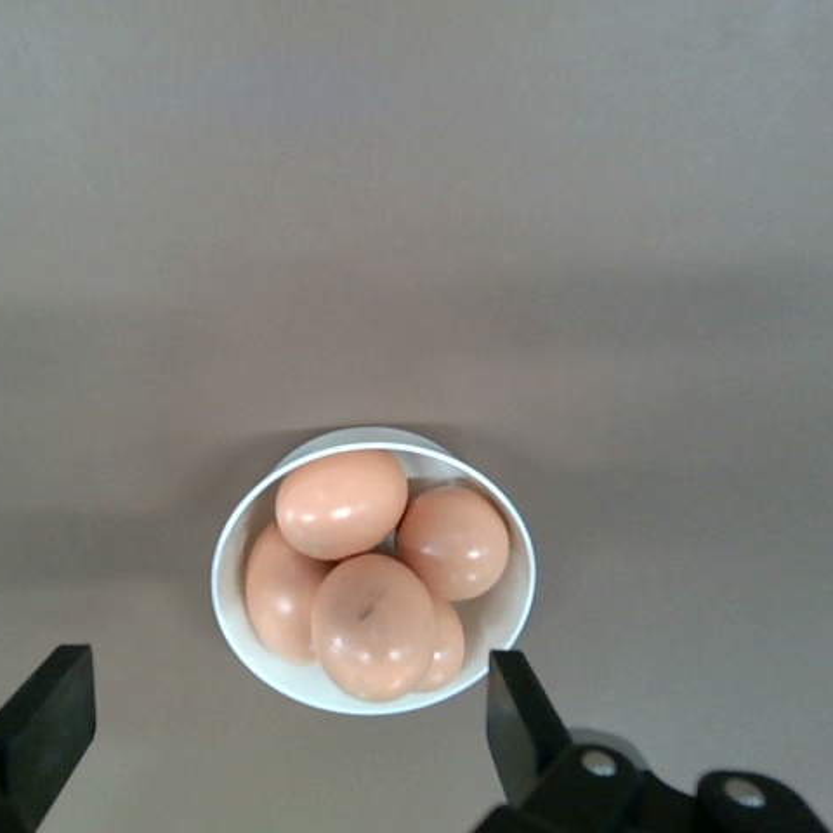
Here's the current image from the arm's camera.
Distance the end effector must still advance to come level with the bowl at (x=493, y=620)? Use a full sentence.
Measured along the approach axis, the fingertips are short of the bowl at (x=493, y=620) by 0.094 metres.
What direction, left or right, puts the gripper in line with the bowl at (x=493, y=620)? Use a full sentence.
Relative to my fingers, the bowl at (x=493, y=620) is on my right.
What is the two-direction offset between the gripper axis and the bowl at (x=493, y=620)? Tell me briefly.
Move 0.071 metres right and 0.030 metres down.
